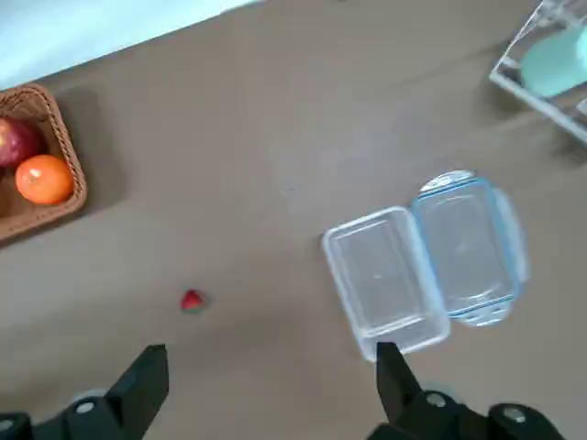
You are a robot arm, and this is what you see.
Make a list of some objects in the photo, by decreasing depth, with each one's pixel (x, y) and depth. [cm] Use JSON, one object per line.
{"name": "clear plastic container", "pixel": [401, 274], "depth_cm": 56.0}
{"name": "red strawberry", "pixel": [192, 301], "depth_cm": 55.1}
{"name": "brown wicker basket", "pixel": [33, 103], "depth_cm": 53.0}
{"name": "red apple", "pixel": [19, 140], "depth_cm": 51.5}
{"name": "orange fruit", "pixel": [39, 179], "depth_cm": 50.7}

